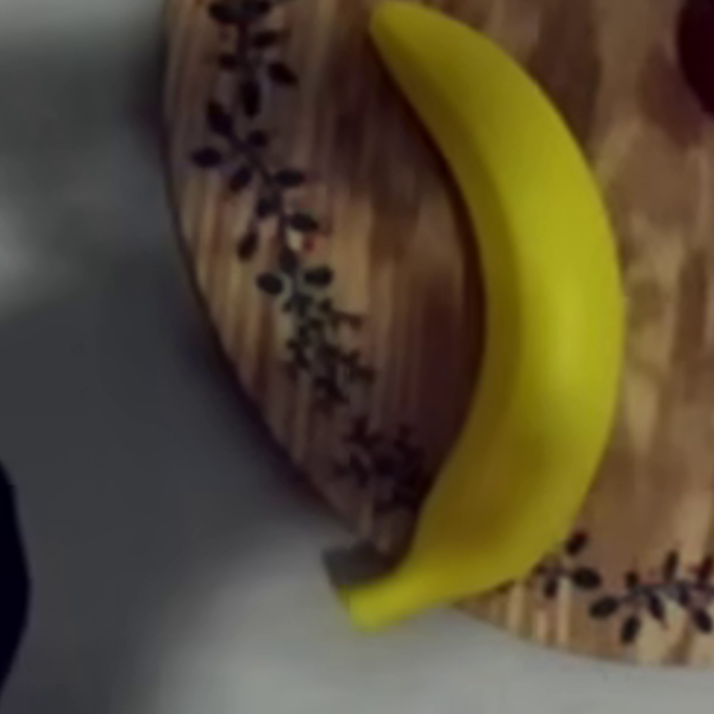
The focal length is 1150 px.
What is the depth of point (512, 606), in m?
0.276
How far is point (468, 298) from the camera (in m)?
0.283
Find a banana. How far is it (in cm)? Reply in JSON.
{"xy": [527, 451], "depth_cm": 25.2}
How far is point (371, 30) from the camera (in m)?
0.268
